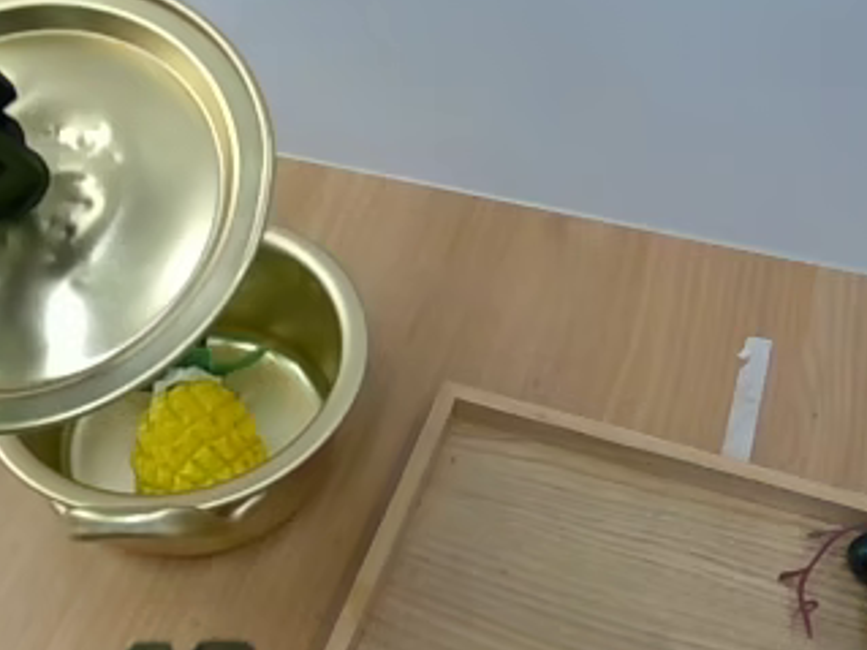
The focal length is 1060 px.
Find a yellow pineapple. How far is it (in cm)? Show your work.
Pixel: (197, 433)
Edges: (131, 448), (247, 409)
Span in pixels = √((247 − 131)² + (448 − 409)²) = 122 px
True span ≈ 5.1 cm
Distance from the camera = focal length × true span ÷ span in pixels = 1060 × 5.1 ÷ 122 = 44.3 cm
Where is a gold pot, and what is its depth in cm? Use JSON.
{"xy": [294, 352], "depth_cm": 50.8}
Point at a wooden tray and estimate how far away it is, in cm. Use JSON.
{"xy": [626, 640], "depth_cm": 41.1}
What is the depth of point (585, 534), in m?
0.44
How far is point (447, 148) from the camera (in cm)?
57.1
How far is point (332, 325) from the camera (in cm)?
45.9
